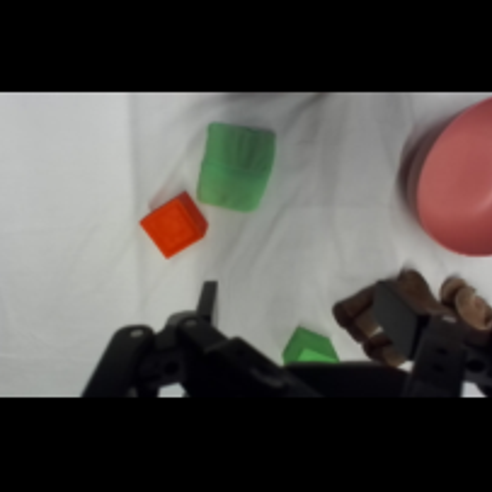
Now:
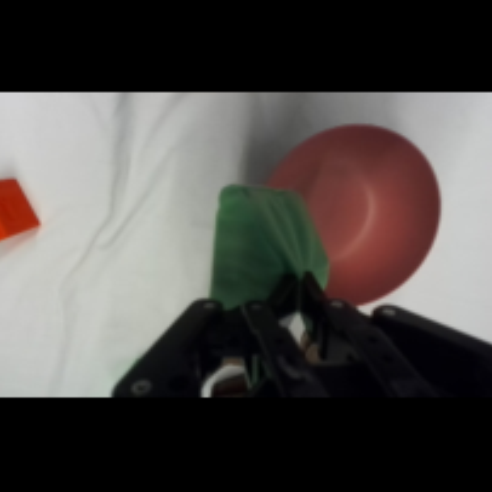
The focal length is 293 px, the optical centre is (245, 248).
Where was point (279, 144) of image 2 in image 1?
[415, 122]
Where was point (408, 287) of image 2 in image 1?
out of view
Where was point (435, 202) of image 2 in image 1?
out of view
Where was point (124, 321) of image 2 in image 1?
[282, 297]
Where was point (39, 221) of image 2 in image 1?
[208, 222]
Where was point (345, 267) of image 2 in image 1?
[483, 225]
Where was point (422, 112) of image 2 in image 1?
out of view
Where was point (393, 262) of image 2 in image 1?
out of view
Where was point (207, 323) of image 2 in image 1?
on the gripper
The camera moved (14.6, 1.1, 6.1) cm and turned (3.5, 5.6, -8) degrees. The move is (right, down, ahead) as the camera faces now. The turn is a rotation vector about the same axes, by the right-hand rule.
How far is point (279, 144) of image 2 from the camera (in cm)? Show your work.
Same point in image 1: (415, 122)
Lens distortion: small
With the camera's turn undone = (415, 122) rotated by (-3.5, -5.6, 8) degrees = (389, 169)
Parallax in x = 389 - 279 = 110 px
Pixels from centre = 389 - 245 = 144 px
Depth = (focal length × move right - pixels from centre × move ahead) / parallax = (293 × 14.6 - 144 × 6.1) / 110 = (4277.8 - 878.4) / 110 = 3399.4 / 110 = 30.9 cm
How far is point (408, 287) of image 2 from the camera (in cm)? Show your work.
Same point in image 1: out of view, so can't triangulate
Depth ≈ 36.0 cm
